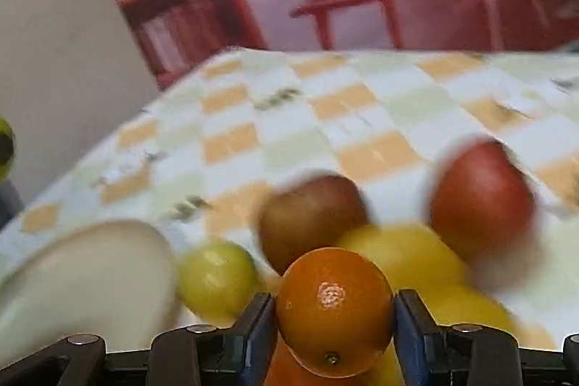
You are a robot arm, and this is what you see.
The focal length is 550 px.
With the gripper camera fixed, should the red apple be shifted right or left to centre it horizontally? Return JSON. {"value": "left"}
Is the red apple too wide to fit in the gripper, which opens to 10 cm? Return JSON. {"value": false}
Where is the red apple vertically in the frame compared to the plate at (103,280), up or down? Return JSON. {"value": "up"}
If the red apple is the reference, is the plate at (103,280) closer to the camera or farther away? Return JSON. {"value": "farther"}
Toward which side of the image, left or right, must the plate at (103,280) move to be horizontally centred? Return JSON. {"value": "right"}
